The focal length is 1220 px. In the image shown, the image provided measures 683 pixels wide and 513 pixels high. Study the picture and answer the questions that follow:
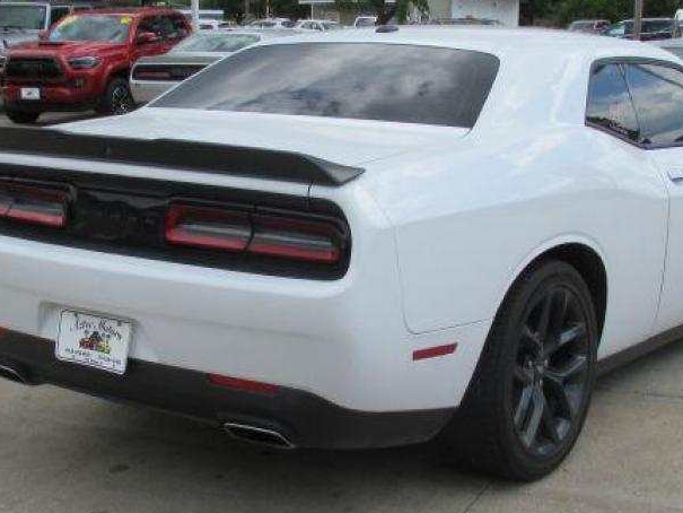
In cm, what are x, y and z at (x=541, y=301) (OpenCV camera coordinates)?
(66, 15, 400)

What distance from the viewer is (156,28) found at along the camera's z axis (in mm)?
18540

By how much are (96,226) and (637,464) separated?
2.06 meters

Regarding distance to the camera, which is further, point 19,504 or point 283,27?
point 283,27

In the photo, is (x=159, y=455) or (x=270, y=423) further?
(x=159, y=455)

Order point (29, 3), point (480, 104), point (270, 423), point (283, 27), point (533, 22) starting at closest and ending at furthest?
point (270, 423), point (480, 104), point (29, 3), point (283, 27), point (533, 22)

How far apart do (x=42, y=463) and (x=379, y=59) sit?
195 centimetres

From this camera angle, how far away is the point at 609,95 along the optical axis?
15.4ft

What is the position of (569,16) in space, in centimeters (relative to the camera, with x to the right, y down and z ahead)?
(1271, -1336, 6734)

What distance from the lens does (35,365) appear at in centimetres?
396

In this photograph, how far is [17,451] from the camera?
452 centimetres

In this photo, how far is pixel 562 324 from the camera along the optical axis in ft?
13.7

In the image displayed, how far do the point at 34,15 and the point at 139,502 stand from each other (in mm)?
18503

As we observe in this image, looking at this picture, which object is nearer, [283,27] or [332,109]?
[332,109]

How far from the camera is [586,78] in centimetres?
457

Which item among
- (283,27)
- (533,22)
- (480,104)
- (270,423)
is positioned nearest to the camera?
(270,423)

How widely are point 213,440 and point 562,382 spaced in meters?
1.35

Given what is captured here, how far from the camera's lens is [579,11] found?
219 feet

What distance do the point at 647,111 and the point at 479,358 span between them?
168 cm

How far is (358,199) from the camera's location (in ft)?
10.8

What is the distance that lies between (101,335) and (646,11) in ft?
261

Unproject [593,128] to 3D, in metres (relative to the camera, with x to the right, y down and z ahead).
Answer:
(0.93, -0.47, 4.44)

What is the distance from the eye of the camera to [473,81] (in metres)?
4.32
